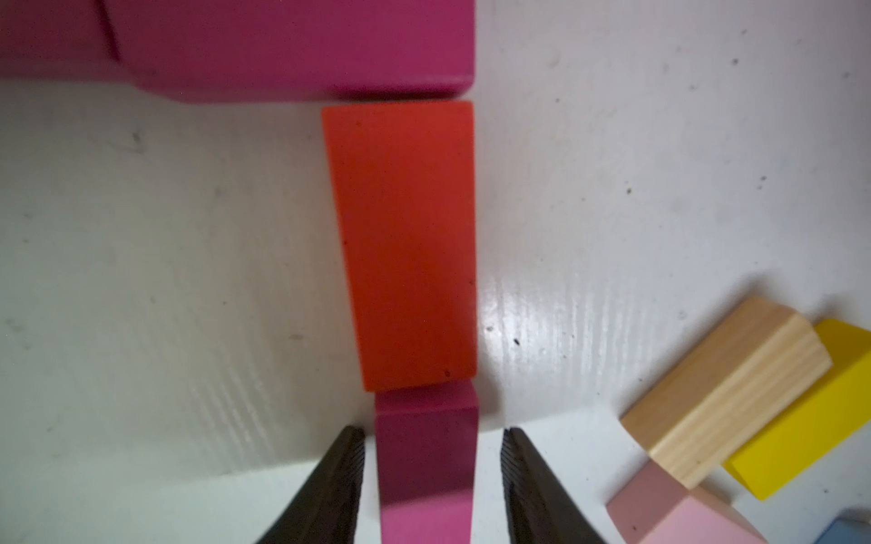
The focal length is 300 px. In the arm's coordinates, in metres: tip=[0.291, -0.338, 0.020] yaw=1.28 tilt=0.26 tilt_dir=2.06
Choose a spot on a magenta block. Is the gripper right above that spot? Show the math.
Magenta block: at (427, 452)
Where the gripper would land: (434, 441)
Error right in the image: about -0.004 m
Error up in the image: about 0.008 m (measured in the arm's xy plane; from this camera angle, the point appears below the landing spot)
Image right, in the arm's axes = (cos(yaw), sin(yaw)) = (cos(1.28), sin(1.28)) = (0.287, 0.958)
Image up, in the arm's axes = (-sin(yaw), cos(yaw)) = (-0.958, 0.287)
Move = error right * image right + error up * image up = -0.004 * (0.287, 0.958) + 0.008 * (-0.958, 0.287) = (-0.009, -0.002) m
New position = tip + move = (0.291, -0.338) + (-0.009, -0.002) = (0.282, -0.340) m
Distance to move = sqrt((-0.009)^2 + (-0.002)^2) = 0.009 m
Lined up (within 0.02 m)? 0.009 < 0.02, so yes
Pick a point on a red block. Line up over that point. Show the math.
Red block: at (405, 245)
Where the gripper would land: (434, 441)
Error right in the image: about -0.008 m
Error up in the image: about 0.061 m
Image right, in the arm's axes = (cos(yaw), sin(yaw)) = (cos(1.28), sin(1.28)) = (0.287, 0.958)
Image up, in the arm's axes = (-sin(yaw), cos(yaw)) = (-0.958, 0.287)
Move = error right * image right + error up * image up = -0.008 * (0.287, 0.958) + 0.061 * (-0.958, 0.287) = (-0.061, 0.010) m
New position = tip + move = (0.291, -0.338) + (-0.061, 0.010) = (0.230, -0.328) m
Distance to move = sqrt((-0.061)^2 + 0.010^2) = 0.062 m
Lined up before moving (within 0.02 m)? 0.062 >= 0.02, so no
